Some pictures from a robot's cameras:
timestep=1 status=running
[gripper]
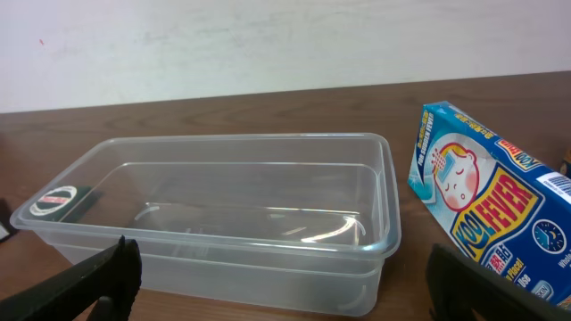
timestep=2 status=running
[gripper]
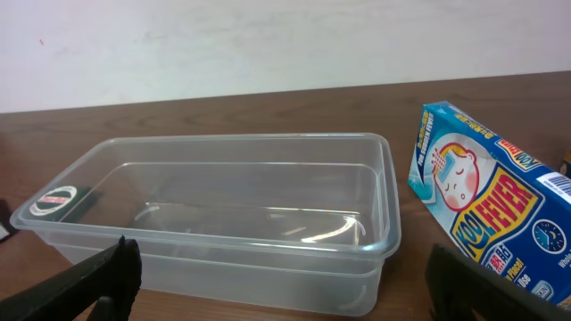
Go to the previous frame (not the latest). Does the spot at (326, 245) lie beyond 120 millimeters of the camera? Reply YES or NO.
YES.

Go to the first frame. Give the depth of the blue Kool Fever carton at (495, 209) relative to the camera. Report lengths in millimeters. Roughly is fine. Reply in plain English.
About 218 millimeters from the camera.

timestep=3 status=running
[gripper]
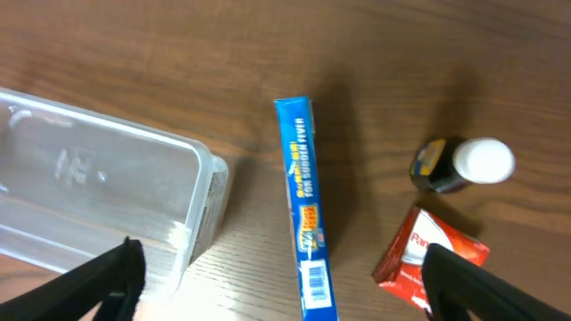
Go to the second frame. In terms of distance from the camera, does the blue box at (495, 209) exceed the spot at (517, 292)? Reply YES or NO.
YES.

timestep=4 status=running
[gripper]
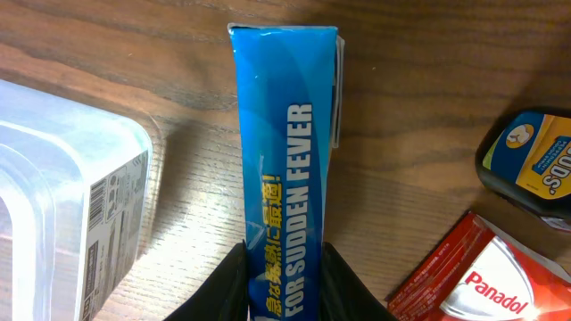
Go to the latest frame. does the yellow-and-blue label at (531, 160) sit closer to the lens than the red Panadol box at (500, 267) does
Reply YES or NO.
YES.

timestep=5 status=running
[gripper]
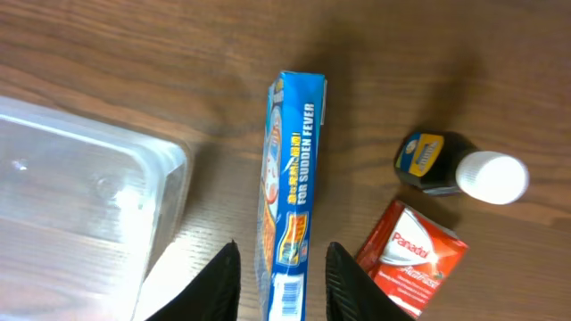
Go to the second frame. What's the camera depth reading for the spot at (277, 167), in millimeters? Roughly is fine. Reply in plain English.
301 millimeters, roughly.

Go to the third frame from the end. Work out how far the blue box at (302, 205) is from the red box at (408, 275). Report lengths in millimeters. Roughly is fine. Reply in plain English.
I get 135 millimeters.

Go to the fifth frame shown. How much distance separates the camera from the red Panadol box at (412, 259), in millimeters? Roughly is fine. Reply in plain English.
It's roughly 252 millimeters from the lens.

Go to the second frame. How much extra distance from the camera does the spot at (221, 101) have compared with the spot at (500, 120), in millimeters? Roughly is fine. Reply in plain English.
208 millimeters behind.

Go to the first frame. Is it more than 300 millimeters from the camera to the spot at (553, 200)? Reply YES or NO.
NO.

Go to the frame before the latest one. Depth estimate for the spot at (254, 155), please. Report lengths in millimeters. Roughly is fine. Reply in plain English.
The depth is 76 millimeters.

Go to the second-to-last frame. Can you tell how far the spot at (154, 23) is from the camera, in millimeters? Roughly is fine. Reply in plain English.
I'd estimate 162 millimeters.

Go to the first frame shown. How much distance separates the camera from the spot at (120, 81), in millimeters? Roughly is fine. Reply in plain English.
Maybe 670 millimeters.

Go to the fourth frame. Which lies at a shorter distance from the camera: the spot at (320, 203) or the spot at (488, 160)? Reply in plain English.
The spot at (320, 203), I think.

